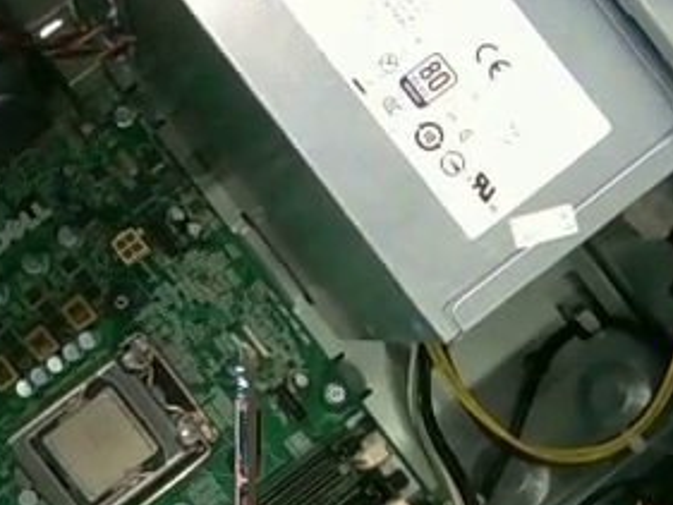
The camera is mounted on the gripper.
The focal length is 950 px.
Question: Pixel (267, 503) from pixel (475, 393), distance (centimeters)? Tell me briefly.
Answer: Estimated: 9.2 cm.

Question: What is the depth value of pixel (267, 503) (centimeters)? Answer in a sentence.
Answer: It's 34.6 cm away.

Question: Pixel (101, 336) and pixel (480, 305): distance (centimeters)? Answer in a sentence.
Answer: The distance is about 17.1 cm.

Question: Estimate the depth separation of pixel (243, 235) relative to pixel (480, 305). Give it in centimeters. Answer in a sentence.
Answer: That's about 13.9 cm.

Question: In the actual world, pixel (243, 235) is how far from pixel (159, 92) (centimeters)? Answer in a sentence.
Answer: My estimate is 6.2 cm.

Question: What's the depth to pixel (159, 92) (centimeters)? Tell me briefly.
Answer: 35.1 cm from the camera.

